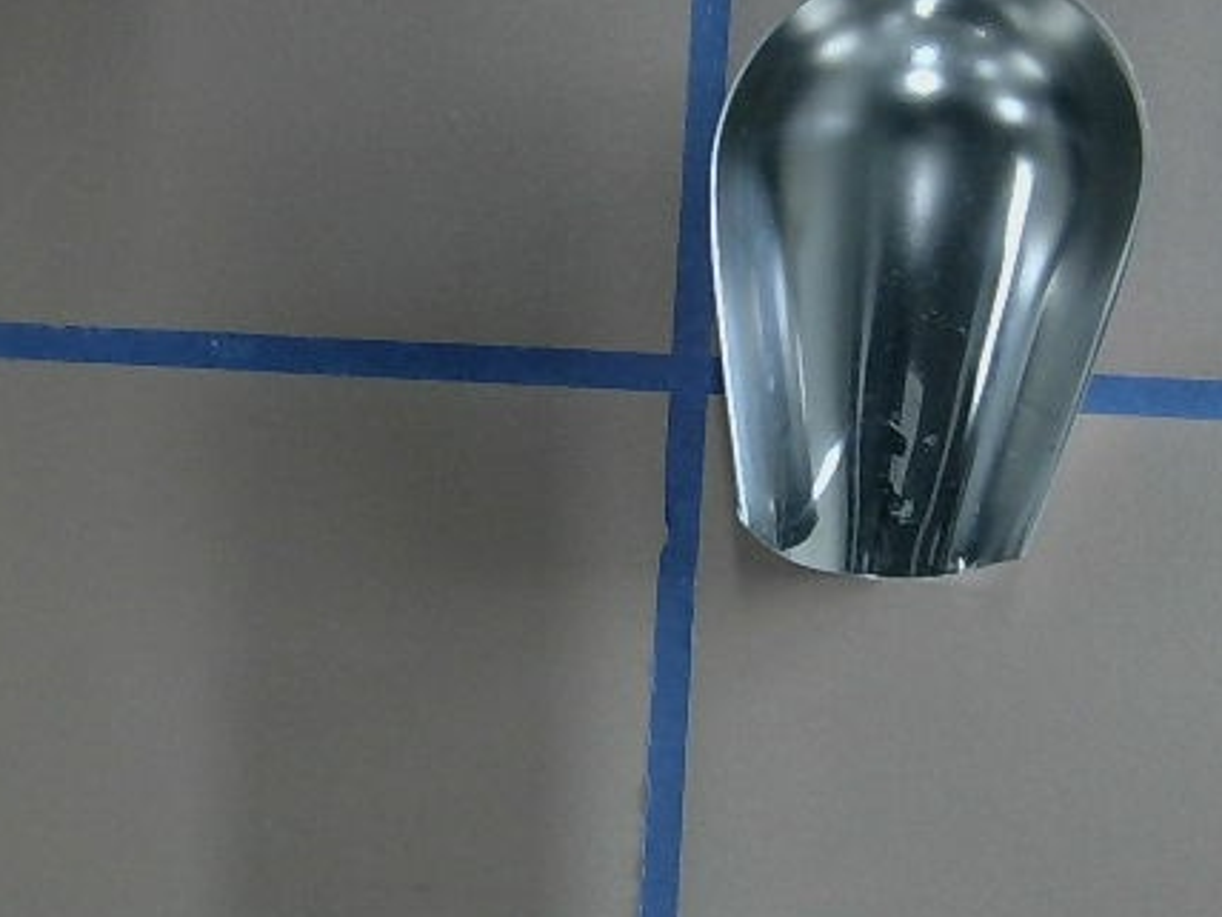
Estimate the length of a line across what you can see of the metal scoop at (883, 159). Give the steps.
Actual size ≈ 9.7 cm
Endpoints: (712, 159), (1143, 159)
Size in pixels = 1143 - 712 = 431 px
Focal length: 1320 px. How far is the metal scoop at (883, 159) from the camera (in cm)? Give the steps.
Distance = focal length * actual size / size in pixels = 1320 * 9.7 / 431 = 29.7 cm
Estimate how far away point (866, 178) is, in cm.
30.2
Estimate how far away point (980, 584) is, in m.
0.340
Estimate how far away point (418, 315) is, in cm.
35.1
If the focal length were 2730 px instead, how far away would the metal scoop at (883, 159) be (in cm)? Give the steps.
Distance = focal length * actual size / size in pixels = 2730 * 9.7 / 431 = 61.4 cm
